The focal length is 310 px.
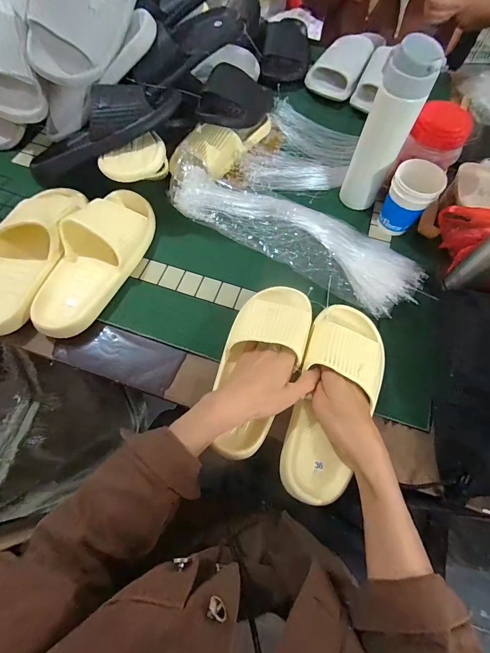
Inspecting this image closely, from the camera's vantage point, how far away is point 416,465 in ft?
1.280

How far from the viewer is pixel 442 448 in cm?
38.4

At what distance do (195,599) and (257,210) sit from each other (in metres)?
0.499

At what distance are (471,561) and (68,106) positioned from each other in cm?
160.4

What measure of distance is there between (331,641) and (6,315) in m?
0.511

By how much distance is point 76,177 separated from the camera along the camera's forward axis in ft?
1.725

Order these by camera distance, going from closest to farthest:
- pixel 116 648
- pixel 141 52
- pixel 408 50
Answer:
pixel 116 648 < pixel 408 50 < pixel 141 52

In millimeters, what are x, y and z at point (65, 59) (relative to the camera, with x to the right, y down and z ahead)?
(-286, -425, 498)

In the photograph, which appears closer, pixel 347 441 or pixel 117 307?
pixel 347 441

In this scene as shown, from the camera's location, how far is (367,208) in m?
0.567

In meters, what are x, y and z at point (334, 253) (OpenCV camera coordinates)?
(0.144, -0.117, 0.505)

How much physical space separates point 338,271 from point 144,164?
339 mm

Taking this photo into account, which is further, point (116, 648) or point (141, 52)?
point (141, 52)

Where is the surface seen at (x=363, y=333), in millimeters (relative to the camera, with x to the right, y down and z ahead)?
(163, 9, 431)

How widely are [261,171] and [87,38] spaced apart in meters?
0.330

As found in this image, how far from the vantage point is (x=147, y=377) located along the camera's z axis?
421mm

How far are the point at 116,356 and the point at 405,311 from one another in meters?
0.476

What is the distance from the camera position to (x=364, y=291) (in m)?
0.473

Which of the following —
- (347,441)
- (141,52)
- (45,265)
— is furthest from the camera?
(141,52)

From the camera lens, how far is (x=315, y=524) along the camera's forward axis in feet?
1.496

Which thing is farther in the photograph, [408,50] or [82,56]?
[82,56]

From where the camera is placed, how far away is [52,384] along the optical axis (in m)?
0.643

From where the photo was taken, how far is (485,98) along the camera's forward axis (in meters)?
0.729
